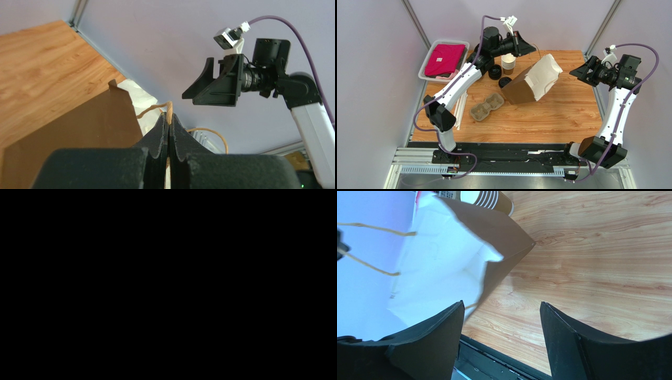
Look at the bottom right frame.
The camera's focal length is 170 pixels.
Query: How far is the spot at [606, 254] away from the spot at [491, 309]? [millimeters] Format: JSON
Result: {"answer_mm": 391}
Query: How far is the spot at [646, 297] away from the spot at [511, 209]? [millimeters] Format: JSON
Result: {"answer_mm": 430}
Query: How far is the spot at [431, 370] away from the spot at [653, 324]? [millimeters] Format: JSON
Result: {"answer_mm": 401}
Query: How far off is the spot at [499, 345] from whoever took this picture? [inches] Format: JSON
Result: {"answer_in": 22.9}
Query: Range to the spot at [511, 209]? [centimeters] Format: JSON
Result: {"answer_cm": 54.8}
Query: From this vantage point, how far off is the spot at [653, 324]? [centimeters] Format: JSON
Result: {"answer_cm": 31.9}
